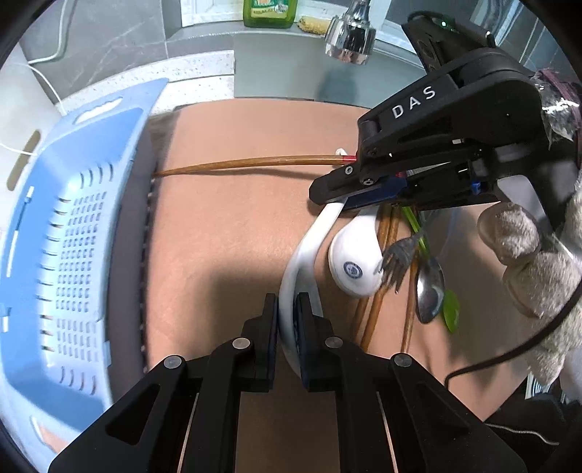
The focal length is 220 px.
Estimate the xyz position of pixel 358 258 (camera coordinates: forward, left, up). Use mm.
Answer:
(160, -53, -13)

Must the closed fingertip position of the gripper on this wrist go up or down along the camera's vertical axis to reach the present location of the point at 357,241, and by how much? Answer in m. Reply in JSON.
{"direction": "up", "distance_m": 0.035}

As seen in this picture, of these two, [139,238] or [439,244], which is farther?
[439,244]

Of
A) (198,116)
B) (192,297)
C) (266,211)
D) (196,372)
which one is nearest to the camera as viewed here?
(196,372)

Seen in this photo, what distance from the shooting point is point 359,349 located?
72 millimetres

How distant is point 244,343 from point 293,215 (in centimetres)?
11.9

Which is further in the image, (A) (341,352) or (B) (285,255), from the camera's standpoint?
(B) (285,255)

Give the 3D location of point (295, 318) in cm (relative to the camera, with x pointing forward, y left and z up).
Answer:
(10.6, -0.5, -3.8)

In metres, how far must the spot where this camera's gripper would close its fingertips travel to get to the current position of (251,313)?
0.032

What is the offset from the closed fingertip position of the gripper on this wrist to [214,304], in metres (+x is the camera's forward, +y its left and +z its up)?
(0.014, 0.049, -0.009)

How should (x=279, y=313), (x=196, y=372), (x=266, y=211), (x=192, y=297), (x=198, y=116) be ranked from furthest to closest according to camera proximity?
(x=198, y=116) > (x=266, y=211) > (x=192, y=297) > (x=279, y=313) > (x=196, y=372)

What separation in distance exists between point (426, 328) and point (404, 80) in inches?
13.77

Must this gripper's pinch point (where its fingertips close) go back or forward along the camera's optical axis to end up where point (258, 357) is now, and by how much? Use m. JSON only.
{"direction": "back", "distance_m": 0.056}

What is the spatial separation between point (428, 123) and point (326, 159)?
10.1 centimetres

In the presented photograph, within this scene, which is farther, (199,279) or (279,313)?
(199,279)

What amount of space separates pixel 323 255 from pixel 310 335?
0.290ft

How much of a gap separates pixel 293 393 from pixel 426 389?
0.103 metres

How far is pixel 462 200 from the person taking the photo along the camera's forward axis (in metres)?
0.122

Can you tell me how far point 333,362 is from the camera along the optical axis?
0.071 metres

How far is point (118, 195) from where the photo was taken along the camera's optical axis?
0.106 metres

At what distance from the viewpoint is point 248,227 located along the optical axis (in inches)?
6.67

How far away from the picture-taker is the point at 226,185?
7.20 inches

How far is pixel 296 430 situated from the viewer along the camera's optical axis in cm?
11.4

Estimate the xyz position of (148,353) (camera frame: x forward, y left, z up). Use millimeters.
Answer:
(124, 100, -81)

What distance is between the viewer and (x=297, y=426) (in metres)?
0.116

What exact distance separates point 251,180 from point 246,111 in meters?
0.106

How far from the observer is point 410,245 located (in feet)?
0.555
